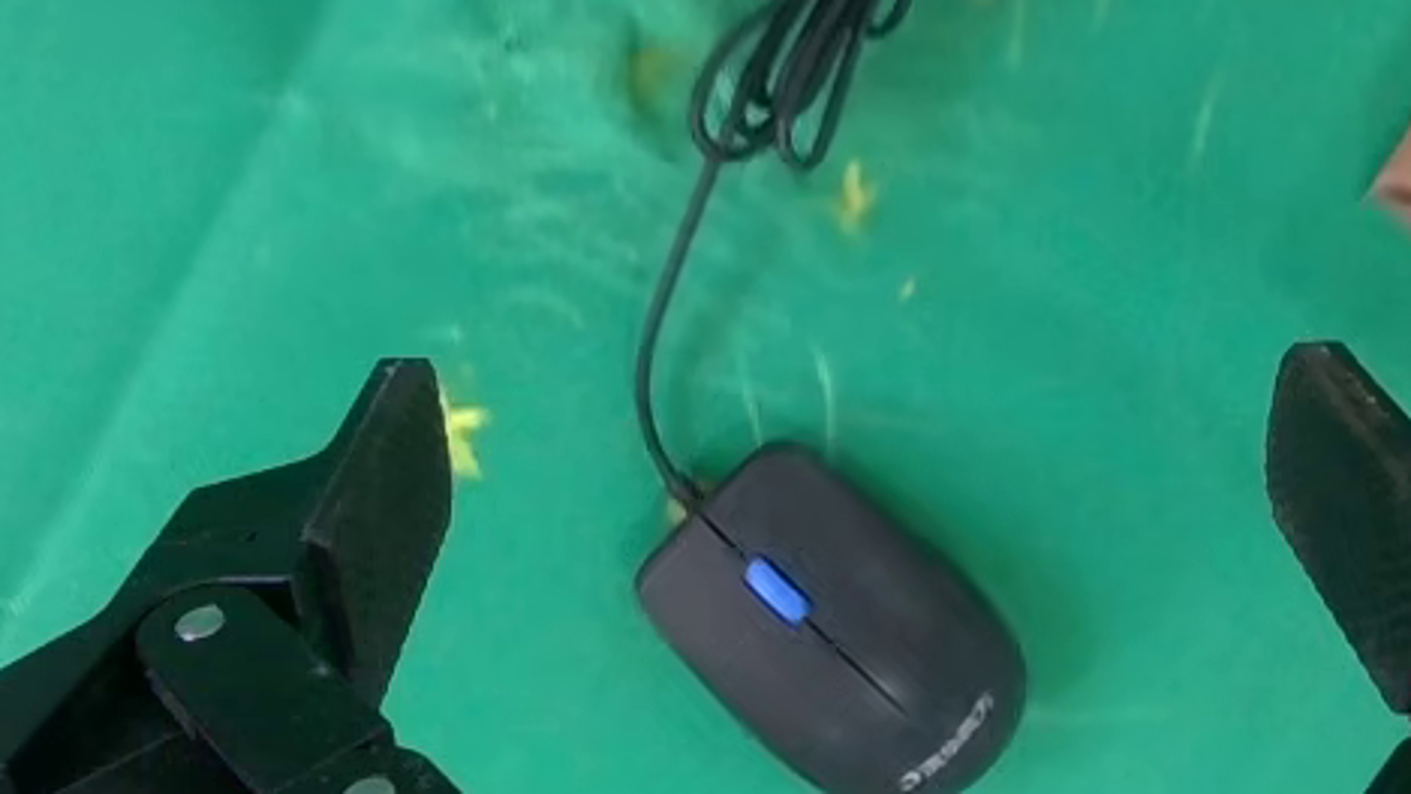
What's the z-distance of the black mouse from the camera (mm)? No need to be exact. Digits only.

310

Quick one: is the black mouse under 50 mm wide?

No.

